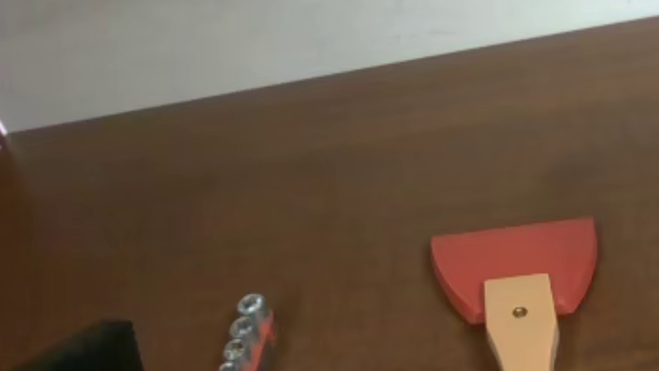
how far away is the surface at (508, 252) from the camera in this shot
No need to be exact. approximately 0.34 m
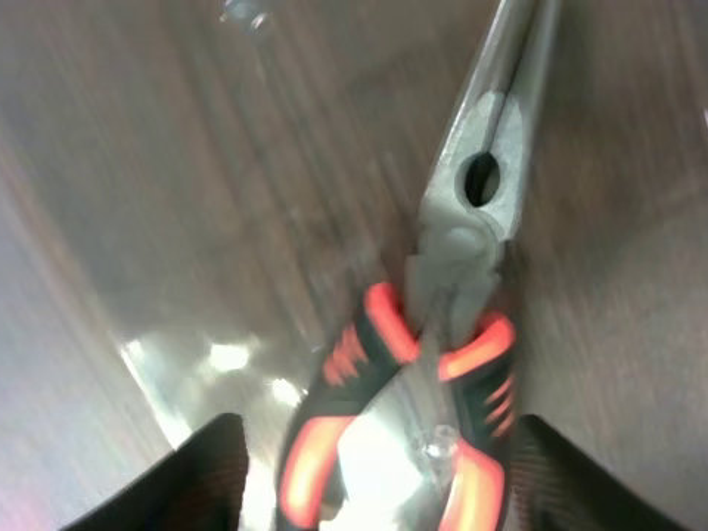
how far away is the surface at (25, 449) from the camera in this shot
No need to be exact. approximately 0.17 m
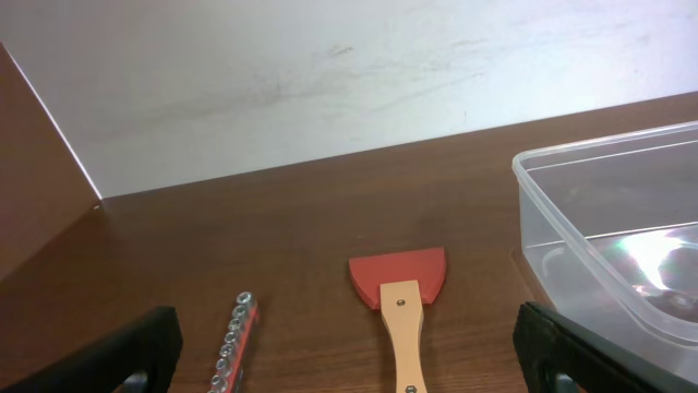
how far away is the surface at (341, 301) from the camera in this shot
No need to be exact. approximately 0.33 m
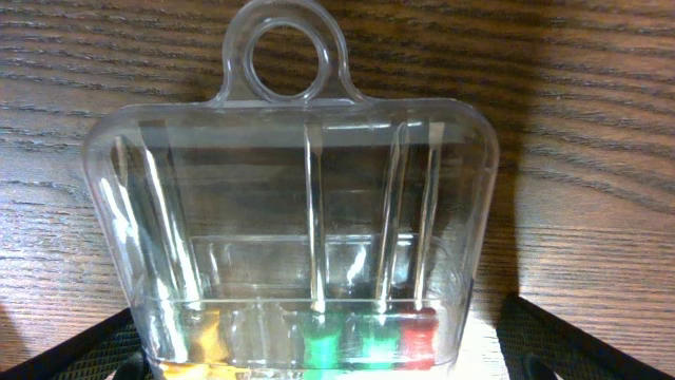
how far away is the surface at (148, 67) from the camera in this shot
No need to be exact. approximately 0.07 m
